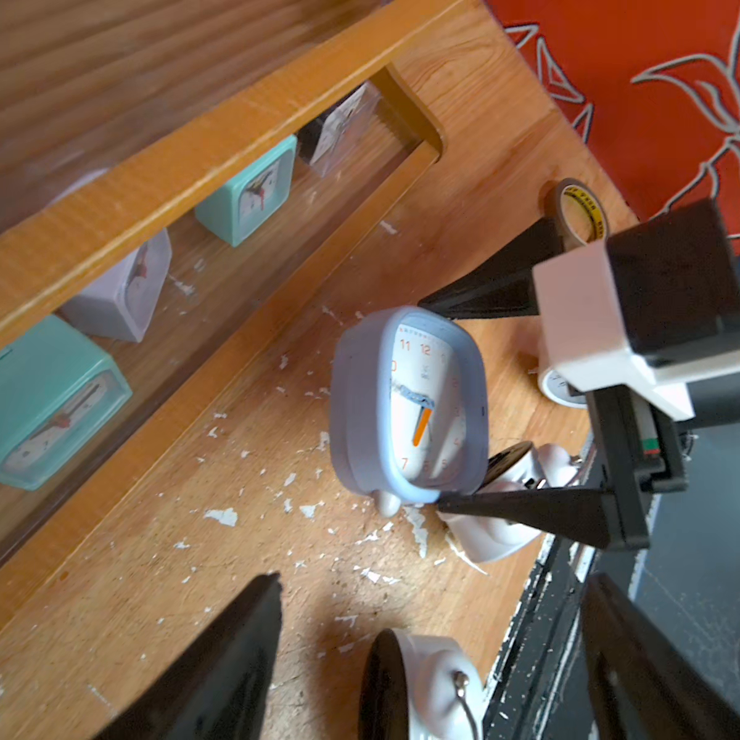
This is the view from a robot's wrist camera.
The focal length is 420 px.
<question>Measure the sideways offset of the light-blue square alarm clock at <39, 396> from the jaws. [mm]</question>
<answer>left: 157</answer>
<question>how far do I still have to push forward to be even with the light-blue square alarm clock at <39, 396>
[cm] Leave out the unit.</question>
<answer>8.1</answer>
